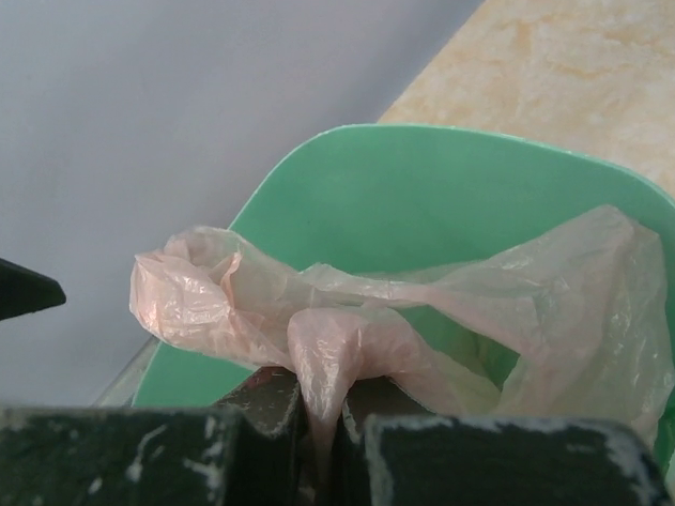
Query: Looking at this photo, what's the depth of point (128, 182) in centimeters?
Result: roughly 57.6 centimeters
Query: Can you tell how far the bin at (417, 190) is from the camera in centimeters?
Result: roughly 23.7 centimeters
